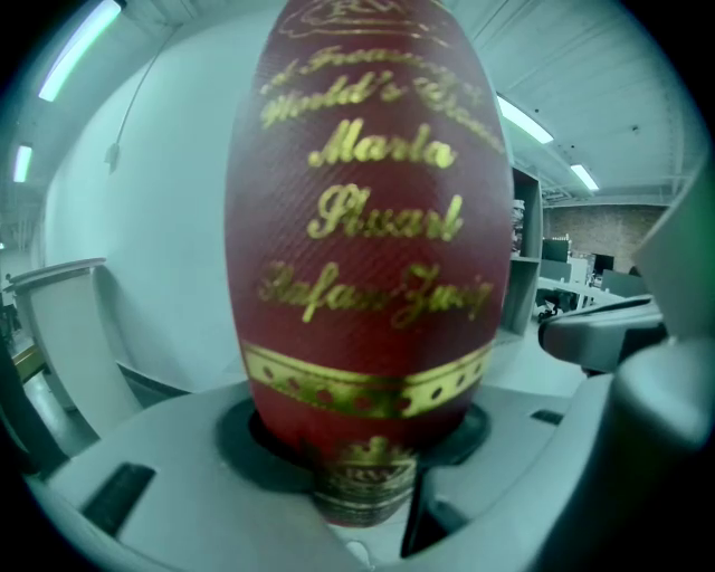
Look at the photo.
Please compute the straight-line distance between point [212, 211] and point [213, 307]. In m, please.

Approximately 0.312m.

Please compute the straight-line distance between point [213, 261] and point [216, 212]. In m, please.

Approximately 0.154m.

Please compute the straight-line distance between point [218, 197] and point [207, 298]. In m, please.

Approximately 0.331m.

From the camera, how far is point [213, 307] in m?

0.464m or so.

Need the closer of point [218, 197] and point [223, 317] to the camera.

Point [218, 197] is the nearer one.

Compute the depth of point [213, 261] in camera coordinates. In m, please.

It's about 0.436m away.

